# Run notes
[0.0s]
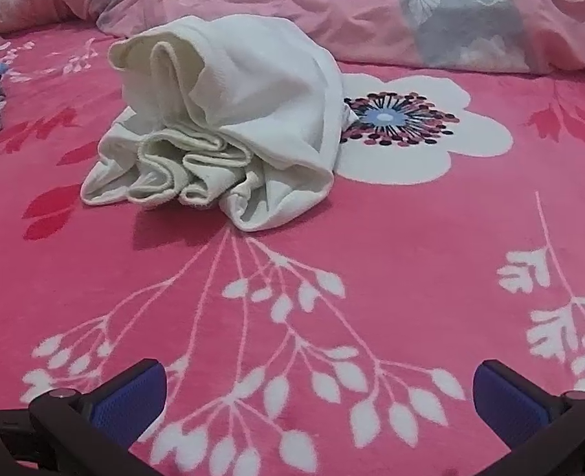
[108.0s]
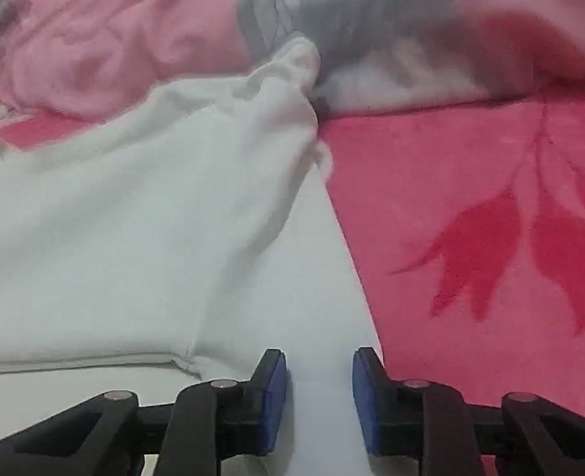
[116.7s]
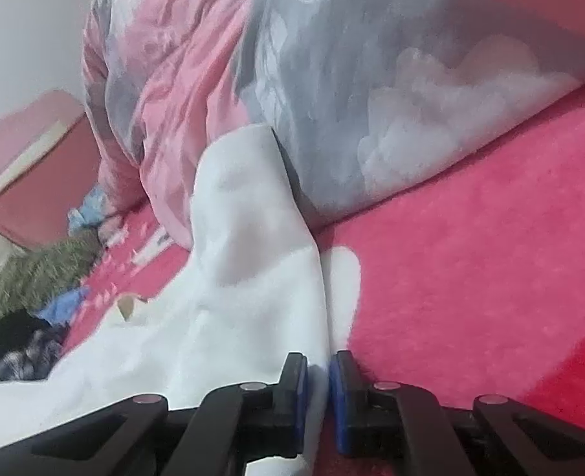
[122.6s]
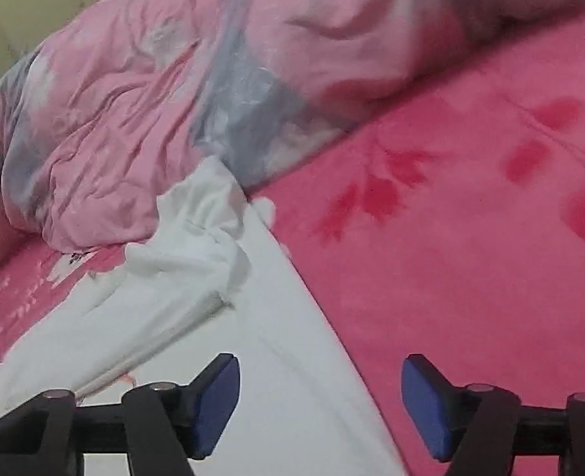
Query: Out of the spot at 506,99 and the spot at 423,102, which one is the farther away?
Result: spot at 423,102
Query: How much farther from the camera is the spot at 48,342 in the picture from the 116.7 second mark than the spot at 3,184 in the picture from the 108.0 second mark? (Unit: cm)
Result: 35.3
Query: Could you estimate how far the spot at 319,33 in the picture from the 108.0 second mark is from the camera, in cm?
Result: 28.9
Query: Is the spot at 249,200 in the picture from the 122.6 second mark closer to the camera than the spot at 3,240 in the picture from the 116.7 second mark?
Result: Yep
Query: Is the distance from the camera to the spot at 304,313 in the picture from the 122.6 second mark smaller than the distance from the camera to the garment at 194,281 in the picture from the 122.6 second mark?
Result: Yep
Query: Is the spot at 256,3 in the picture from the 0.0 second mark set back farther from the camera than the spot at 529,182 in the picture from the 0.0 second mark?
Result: Yep
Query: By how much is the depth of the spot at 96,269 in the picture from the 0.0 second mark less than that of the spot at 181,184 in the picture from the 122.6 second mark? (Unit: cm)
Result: 30.0
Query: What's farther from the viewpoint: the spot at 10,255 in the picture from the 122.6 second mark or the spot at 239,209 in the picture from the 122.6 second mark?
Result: spot at 10,255 in the picture from the 122.6 second mark
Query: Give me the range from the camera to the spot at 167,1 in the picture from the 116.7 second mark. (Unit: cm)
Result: 59.7
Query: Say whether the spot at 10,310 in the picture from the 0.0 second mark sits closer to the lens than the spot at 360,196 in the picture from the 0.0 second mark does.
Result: Yep
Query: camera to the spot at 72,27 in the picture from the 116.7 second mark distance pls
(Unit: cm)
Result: 177.5
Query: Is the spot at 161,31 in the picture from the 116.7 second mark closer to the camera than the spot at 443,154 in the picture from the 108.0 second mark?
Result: Nope
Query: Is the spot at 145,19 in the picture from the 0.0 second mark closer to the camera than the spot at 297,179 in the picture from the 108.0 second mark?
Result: Nope
